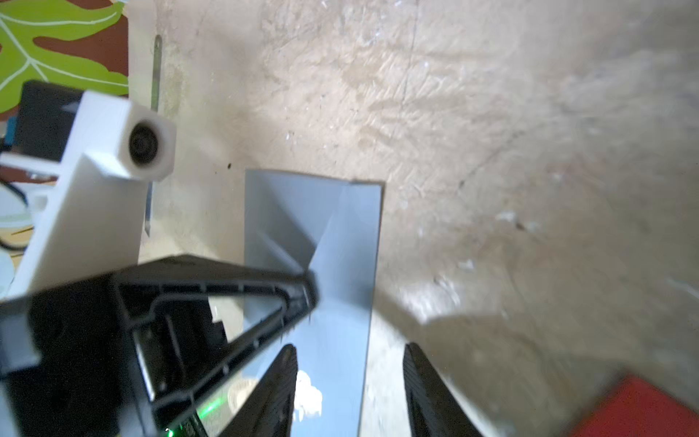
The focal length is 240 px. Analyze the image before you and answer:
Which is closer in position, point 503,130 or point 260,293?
point 503,130

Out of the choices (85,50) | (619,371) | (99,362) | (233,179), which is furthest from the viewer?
(85,50)

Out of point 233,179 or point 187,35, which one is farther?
point 187,35

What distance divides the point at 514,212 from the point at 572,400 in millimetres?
55

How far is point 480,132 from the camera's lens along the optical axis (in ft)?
0.265

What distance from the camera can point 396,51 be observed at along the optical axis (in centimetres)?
9.7

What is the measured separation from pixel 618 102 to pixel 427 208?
2.16 inches

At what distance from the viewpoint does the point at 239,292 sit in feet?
0.368

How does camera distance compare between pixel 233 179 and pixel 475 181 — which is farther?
pixel 233 179

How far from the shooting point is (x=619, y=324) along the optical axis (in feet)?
0.217

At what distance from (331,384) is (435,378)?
0.263 ft

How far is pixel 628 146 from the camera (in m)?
0.062

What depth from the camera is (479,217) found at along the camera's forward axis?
0.083 meters

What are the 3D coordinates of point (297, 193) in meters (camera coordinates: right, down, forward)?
(-0.028, -0.013, 0.137)

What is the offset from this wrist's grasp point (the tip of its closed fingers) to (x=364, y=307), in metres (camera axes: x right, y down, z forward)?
(0.007, -0.011, 0.020)

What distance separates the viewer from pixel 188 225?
0.241 meters

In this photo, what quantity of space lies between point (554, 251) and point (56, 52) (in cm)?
52.5

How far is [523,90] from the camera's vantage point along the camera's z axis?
7.3cm

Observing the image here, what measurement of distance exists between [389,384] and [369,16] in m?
0.150

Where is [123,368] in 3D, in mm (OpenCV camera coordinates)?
(-90, 56, 98)

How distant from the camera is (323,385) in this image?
5.48 inches

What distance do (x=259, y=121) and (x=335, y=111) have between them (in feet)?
0.209

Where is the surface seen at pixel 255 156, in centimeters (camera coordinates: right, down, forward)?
(-6.1, -3.8, 16.2)

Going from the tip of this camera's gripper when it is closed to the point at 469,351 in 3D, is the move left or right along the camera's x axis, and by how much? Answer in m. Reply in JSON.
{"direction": "right", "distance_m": 0.044}

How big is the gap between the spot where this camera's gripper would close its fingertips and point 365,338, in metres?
0.024

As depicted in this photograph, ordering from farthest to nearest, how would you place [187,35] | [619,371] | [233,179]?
1. [187,35]
2. [233,179]
3. [619,371]

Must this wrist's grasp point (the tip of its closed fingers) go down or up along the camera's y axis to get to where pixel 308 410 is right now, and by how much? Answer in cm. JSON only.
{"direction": "down", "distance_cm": 5.9}
